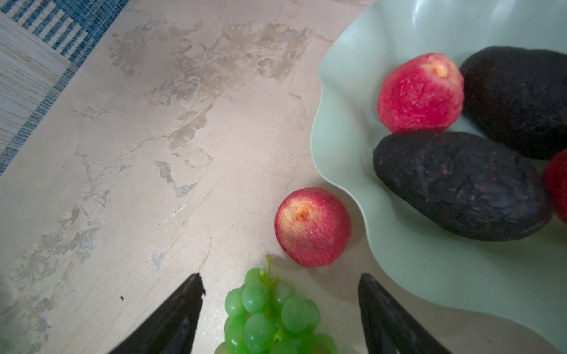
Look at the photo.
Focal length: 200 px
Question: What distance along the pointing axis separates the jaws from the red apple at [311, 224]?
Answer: 39mm

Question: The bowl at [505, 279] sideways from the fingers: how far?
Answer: right 112mm

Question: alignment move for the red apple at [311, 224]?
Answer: right 22mm / up 3mm

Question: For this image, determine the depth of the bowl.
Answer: 98mm

